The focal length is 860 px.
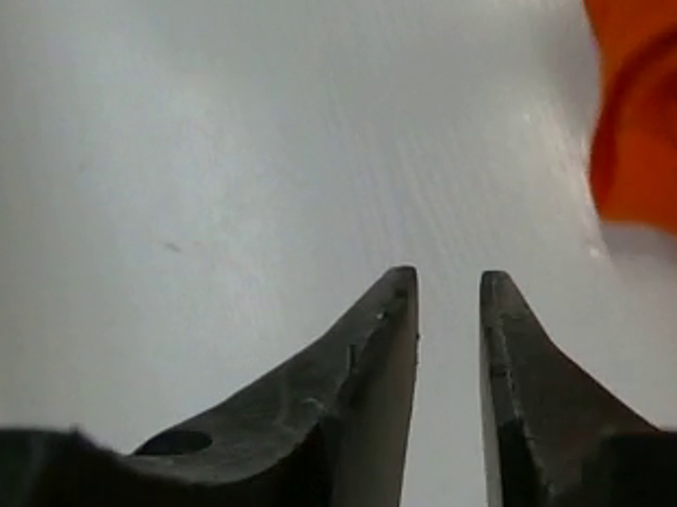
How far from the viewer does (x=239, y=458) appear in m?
0.073

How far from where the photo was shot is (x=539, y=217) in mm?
328

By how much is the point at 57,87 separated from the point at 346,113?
137mm

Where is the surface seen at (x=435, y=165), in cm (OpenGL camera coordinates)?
(4.0, 3.6, -34.3)

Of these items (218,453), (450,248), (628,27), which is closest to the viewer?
(218,453)

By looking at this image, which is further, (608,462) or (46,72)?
(46,72)

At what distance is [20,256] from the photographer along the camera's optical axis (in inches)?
15.80

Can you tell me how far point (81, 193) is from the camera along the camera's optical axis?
39.4cm

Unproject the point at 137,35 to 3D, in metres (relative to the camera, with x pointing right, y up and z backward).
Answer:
(-0.088, 0.098, -0.391)

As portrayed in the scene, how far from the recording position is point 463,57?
342 mm

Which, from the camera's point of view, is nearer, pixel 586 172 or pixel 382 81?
pixel 586 172

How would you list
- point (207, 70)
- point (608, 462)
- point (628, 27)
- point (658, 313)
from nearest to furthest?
1. point (608, 462)
2. point (628, 27)
3. point (658, 313)
4. point (207, 70)

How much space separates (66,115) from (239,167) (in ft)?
0.288

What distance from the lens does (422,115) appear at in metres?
0.346

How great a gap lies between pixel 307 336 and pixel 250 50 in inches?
4.92

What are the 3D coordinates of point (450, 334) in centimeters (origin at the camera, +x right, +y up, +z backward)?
(4.5, -3.2, -33.7)

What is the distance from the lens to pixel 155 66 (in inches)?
15.24

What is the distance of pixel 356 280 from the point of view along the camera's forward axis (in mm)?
351

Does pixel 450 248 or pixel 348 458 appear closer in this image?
pixel 348 458

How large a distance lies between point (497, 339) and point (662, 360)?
229 mm

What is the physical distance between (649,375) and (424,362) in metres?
0.087

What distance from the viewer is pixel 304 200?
0.360 metres

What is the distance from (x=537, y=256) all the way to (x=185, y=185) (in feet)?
0.504
